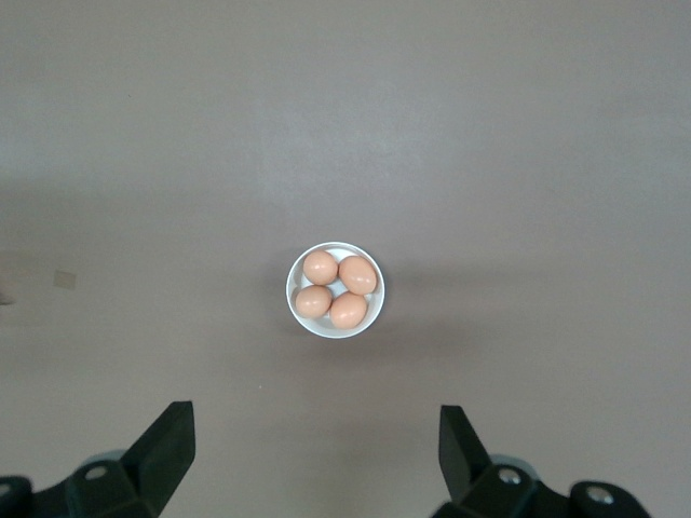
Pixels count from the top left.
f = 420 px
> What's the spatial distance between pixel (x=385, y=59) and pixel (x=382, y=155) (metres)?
0.117 metres
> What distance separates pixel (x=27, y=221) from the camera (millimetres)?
556 millimetres
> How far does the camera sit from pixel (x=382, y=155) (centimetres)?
52.9 centimetres
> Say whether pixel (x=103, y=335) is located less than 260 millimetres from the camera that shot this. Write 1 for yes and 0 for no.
0
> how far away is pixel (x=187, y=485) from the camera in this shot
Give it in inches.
23.6 inches
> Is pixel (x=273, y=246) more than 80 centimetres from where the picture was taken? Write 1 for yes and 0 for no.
0
